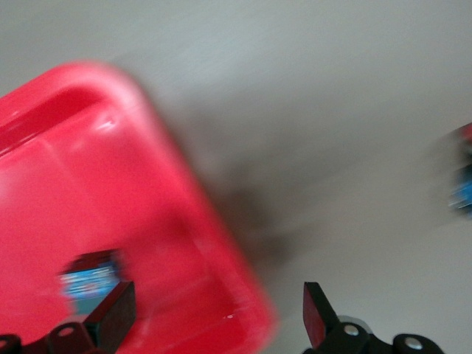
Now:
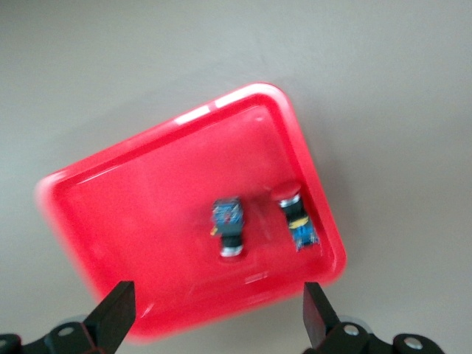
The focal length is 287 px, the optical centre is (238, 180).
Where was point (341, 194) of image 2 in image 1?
[257, 222]
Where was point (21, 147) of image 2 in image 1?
out of view
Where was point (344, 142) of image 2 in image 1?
[250, 146]
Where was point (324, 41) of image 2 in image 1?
out of view
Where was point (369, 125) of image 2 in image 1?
[283, 115]
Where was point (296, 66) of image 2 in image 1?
[151, 32]
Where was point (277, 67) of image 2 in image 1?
[119, 36]
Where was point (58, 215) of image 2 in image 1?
out of view
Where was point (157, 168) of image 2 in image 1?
out of view
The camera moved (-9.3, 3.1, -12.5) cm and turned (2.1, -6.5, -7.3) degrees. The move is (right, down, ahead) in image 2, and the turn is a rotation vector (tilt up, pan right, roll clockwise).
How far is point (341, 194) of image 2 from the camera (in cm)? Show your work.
In image 1: (257, 222)
Lens distortion: small
Without the rotation = (257, 222) rotated by (-2.1, 6.5, 7.3) degrees = (284, 238)
Disparity in x = 284 - 341 = -57 px
Pixels from centre = 284 - 238 = 46 px
Depth = (focal length * move right - pixels from centre * move ahead) / disparity = (287 * (-9.3) - 46 * (-12.5)) / (-57) = (-2669.1 - (-575)) / (-57) = -2094.1 / (-57) = 36.7 cm
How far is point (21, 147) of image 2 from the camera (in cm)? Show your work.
In image 1: out of view, so can't triangulate
Depth ≈ 37.7 cm
